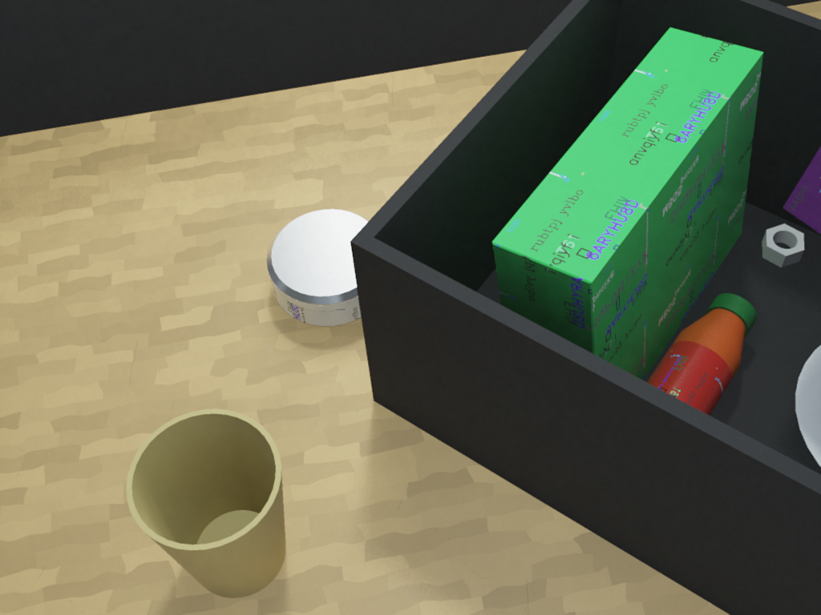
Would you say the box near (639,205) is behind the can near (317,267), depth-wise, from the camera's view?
No.
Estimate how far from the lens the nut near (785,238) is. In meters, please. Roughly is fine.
Somewhere near 0.76 metres.
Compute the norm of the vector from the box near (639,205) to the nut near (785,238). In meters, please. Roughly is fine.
Close to 0.23 metres.
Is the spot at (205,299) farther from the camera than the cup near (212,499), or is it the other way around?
The spot at (205,299) lies farther out.
